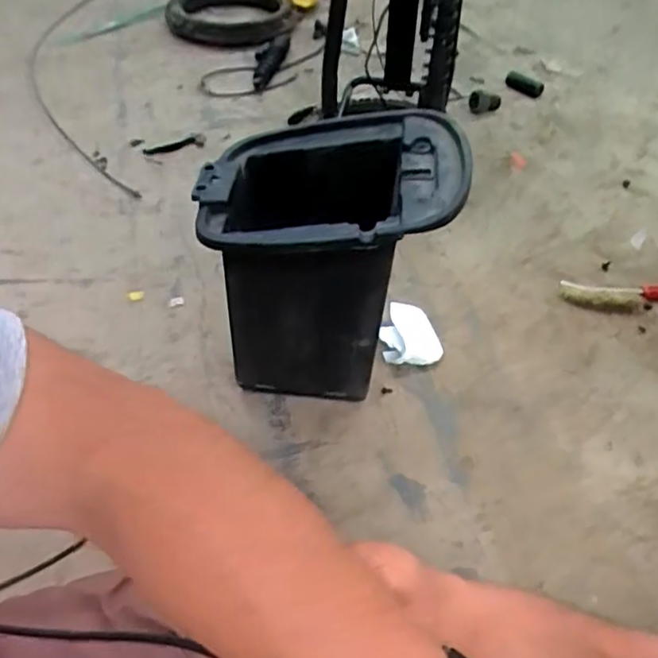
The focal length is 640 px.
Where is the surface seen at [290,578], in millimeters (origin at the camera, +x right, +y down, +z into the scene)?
(-15, 98, 250)

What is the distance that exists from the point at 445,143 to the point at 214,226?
0.286 metres

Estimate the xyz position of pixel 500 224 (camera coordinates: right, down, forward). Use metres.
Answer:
(0.326, -0.199, 1.212)

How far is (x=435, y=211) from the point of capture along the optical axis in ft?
2.135

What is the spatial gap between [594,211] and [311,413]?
735 millimetres

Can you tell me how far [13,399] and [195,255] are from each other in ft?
3.030

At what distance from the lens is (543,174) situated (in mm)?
1361

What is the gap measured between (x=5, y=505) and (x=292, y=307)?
0.526 meters

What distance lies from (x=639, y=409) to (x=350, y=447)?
42.3 cm

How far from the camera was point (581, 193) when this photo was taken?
1.297 m

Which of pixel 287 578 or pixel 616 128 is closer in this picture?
pixel 287 578

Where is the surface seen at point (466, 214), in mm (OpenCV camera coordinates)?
(268, -223, 1236)

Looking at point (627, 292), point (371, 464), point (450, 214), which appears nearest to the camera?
point (450, 214)

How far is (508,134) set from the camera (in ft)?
4.651

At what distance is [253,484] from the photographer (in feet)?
0.860

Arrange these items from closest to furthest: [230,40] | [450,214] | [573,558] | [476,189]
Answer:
[450,214] < [573,558] < [476,189] < [230,40]

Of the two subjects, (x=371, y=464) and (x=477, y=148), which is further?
(x=477, y=148)

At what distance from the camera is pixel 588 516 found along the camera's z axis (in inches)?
31.55

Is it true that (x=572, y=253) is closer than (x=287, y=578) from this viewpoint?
No

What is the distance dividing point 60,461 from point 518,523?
67.7 centimetres

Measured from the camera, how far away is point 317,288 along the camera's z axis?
71.9 cm

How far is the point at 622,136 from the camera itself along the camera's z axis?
1447mm

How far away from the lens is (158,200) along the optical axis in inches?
45.86
